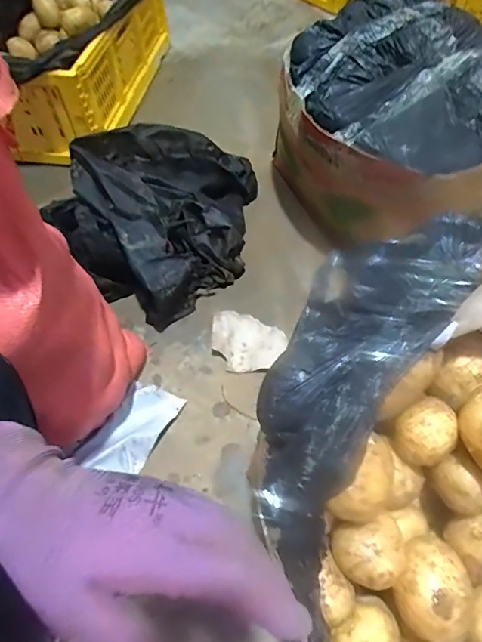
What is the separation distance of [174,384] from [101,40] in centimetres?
77.3

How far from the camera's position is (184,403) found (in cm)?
76.6

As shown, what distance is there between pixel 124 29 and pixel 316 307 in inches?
41.14

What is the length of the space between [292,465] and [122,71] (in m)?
1.062

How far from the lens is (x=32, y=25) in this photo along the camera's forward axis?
1.290 meters

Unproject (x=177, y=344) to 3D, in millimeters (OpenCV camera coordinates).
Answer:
(-112, 42, 835)

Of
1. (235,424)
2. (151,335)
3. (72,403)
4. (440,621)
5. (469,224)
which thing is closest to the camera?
(440,621)

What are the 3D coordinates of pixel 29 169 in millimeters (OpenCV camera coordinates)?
(-527, -378, 1173)

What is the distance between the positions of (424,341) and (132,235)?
21.92 inches

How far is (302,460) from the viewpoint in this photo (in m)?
0.410

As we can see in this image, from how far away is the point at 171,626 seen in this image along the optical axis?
59.9cm

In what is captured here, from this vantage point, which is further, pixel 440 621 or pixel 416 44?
pixel 416 44

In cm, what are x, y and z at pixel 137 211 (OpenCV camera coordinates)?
(-17.7, -18.8, 80.5)

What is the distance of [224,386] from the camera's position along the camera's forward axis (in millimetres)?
786

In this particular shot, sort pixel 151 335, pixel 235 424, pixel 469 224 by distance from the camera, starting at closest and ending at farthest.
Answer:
pixel 469 224 → pixel 235 424 → pixel 151 335

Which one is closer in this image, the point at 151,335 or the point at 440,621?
the point at 440,621

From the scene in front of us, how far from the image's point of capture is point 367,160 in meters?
0.709

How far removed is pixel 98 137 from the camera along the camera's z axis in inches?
32.90

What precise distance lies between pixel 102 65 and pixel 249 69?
567 millimetres

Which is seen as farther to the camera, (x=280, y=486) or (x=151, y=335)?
(x=151, y=335)

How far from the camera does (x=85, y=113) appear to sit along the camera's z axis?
1.059 metres

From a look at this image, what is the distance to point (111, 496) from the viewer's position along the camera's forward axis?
0.223 metres

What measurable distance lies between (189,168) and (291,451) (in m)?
0.689
